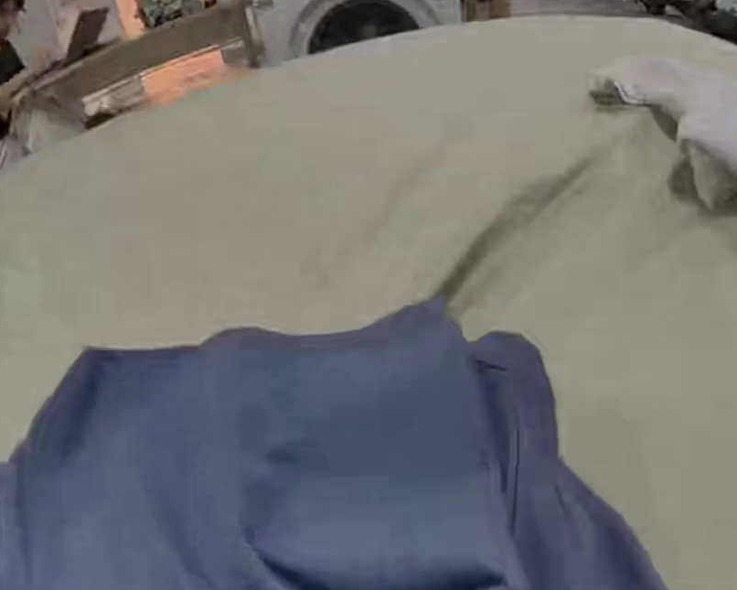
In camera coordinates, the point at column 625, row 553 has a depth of twelve centimetres.
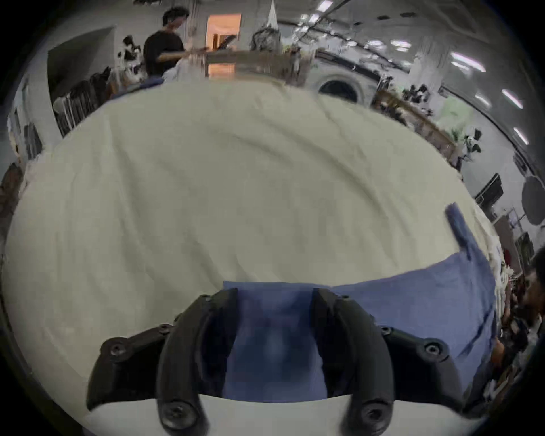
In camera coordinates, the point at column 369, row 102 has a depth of ninety-eight centimetres.
